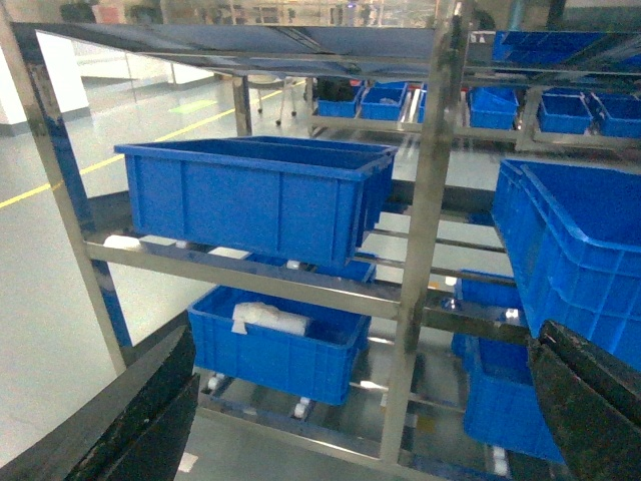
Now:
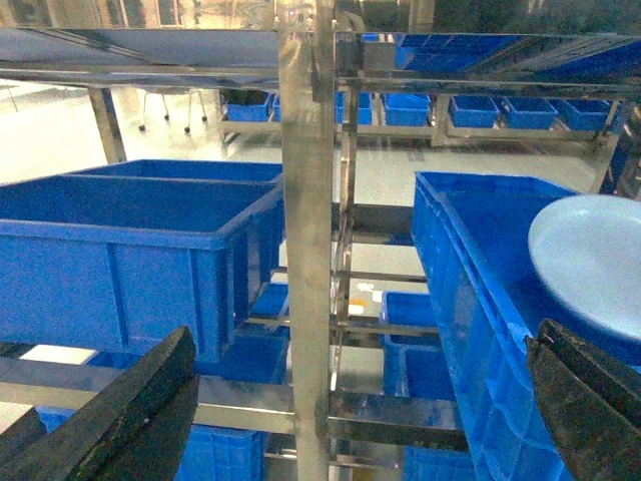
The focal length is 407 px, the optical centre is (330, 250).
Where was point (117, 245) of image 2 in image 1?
[286, 173]
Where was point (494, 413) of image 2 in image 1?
[551, 294]
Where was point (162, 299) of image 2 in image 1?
[311, 215]
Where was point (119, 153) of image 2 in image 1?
[248, 129]
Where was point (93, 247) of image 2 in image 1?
[269, 174]
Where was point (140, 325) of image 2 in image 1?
[292, 233]
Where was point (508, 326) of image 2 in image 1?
[567, 226]
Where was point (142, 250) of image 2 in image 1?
[303, 178]
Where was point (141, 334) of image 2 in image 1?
[291, 240]
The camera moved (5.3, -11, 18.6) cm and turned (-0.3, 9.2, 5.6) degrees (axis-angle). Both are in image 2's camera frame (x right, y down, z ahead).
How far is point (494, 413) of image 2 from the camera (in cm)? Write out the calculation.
Match in image 1: (551, 294)
Lens distortion: small
Without the rotation = (551, 294) rotated by (0.3, -9.2, -5.6) degrees = (475, 272)
Parallax in y = 272 − 413 = -141 px
Pixels from centre = 272 − 250 = 22 px
Depth = (focal length × move down − pixels from centre × move ahead) / parallax = (407 × (-11) − 22 × 18.6) / (-141) = (-4477 − 409.2) / (-141) = -4886.2 / (-141) = 34.7 cm
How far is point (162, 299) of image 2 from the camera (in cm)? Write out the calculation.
Match in image 1: (311, 215)
Lens distortion: small
Without the rotation = (311, 215) rotated by (0.3, -9.2, -5.6) degrees = (241, 217)
Parallax in y = 217 − 299 = -82 px
Pixels from centre = 217 − 250 = -33 px
Depth = (focal length × move down − pixels from centre × move ahead) / parallax = (407 × (-11) − (-33) × 18.6) / (-82) = (-4477 − (-613.8)) / (-82) = -3863.2 / (-82) = 47.1 cm
